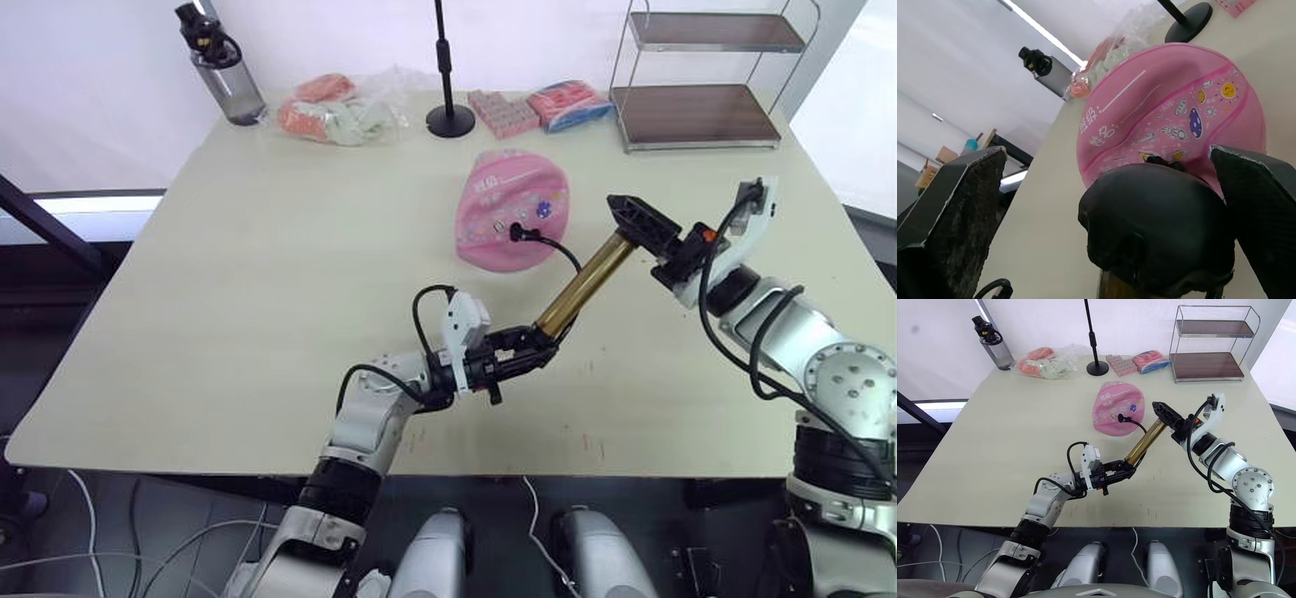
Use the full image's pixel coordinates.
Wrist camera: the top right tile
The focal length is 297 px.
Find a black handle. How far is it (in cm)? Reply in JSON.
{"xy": [1159, 227], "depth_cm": 6.7}
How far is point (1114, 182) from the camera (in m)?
0.08
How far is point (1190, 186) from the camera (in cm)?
7.7
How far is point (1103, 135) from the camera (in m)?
0.28
